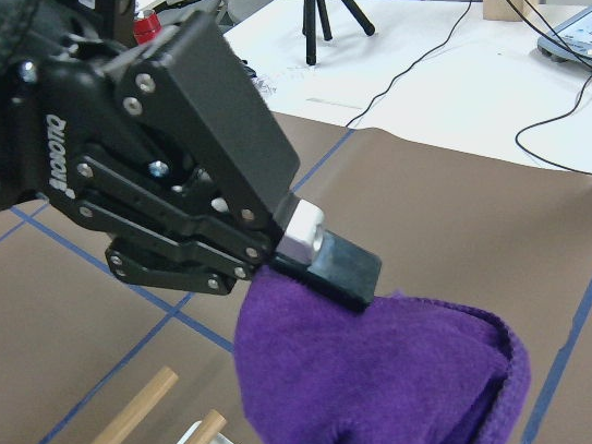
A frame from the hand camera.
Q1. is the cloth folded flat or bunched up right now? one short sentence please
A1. the cloth is bunched up and draped, not folded flat.

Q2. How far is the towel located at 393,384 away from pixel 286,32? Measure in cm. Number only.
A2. 138.8

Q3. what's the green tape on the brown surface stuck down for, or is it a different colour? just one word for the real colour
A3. blue

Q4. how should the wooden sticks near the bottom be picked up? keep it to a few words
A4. grip gently around the middle

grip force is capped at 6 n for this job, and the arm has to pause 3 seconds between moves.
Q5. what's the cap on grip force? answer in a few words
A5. 6 n

